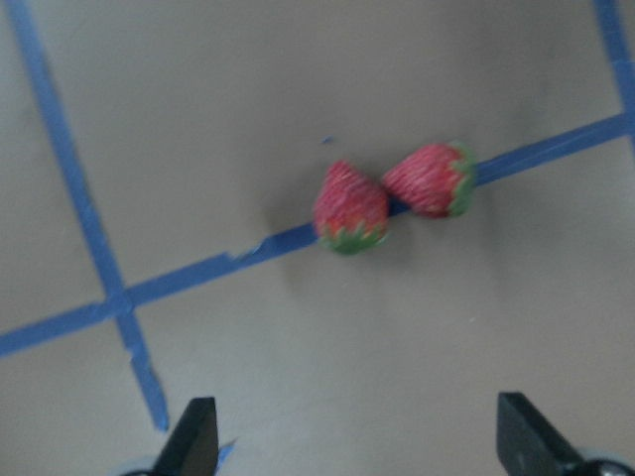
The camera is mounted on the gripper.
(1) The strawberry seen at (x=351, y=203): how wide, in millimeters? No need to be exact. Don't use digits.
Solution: Thirty millimetres.
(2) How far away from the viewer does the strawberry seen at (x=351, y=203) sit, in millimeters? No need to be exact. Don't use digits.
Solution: One hundred eighty millimetres.
